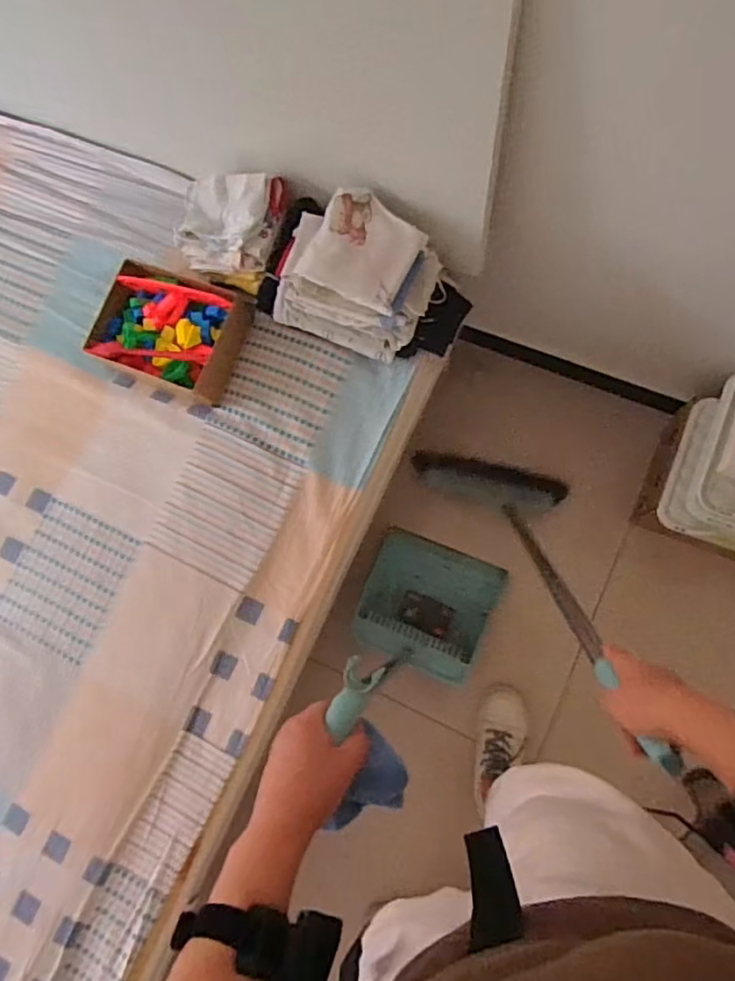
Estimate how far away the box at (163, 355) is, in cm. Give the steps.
Edges: (103, 300), (239, 358)
Physical size ≈ 23.6 cm
Size in pixels = sqrt((239 - 103)^2 + (358 - 300)^2) = 148 px
Focal length ≈ 600 px
Distance = focal length * physical size / size in pixels = 600 * 23.6 / 148 = 95.7 cm
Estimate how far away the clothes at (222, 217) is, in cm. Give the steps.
Edges: (176, 231), (277, 231)
Physical size ≈ 15.1 cm
Size in pixels = 277 - 176 = 101 px
Distance = focal length * physical size / size in pixels = 600 * 15.1 / 101 = 89.7 cm
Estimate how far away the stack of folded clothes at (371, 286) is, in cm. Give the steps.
Edges: (289, 241), (470, 311)
Physical size ≈ 28.8 cm
Size in pixels = sqrt((470 - 289)^2 + (311 - 241)^2) = 194 px
Distance = focal length * physical size / size in pixels = 600 * 28.8 / 194 = 89.1 cm
